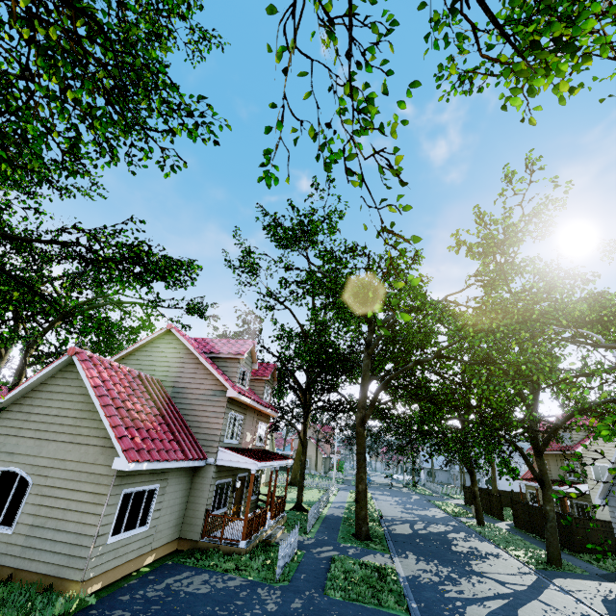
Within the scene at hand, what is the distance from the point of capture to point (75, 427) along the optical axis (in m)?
10.1

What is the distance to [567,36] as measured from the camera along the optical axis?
18.0 ft

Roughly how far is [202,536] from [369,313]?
13837 millimetres

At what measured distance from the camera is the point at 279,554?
11.0 m

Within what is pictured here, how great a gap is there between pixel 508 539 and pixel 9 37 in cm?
3299

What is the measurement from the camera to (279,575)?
36.1 feet

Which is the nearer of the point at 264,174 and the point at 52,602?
the point at 264,174

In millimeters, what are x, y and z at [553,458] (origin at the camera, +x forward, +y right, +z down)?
(29406, 23479, 14381)

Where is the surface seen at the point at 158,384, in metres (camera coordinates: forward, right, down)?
(15.08, -7.33, 3.75)

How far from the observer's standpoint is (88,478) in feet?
30.7

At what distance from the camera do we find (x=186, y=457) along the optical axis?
12258 mm

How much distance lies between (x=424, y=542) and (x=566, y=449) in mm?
15999

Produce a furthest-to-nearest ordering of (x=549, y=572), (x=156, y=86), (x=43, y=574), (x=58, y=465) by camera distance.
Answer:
1. (x=549, y=572)
2. (x=58, y=465)
3. (x=43, y=574)
4. (x=156, y=86)

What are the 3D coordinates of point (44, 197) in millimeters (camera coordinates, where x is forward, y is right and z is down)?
(19156, -16373, -6854)

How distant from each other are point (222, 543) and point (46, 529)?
248 inches

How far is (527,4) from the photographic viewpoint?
4992mm

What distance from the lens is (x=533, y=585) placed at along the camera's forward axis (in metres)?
13.4

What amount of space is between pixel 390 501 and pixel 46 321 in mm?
40821

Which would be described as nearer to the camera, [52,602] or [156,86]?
[156,86]

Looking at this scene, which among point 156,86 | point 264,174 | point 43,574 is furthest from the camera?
point 43,574

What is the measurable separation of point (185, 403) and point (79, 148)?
40.0 ft

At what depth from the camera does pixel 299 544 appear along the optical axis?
1514 cm

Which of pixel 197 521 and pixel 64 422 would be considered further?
pixel 197 521
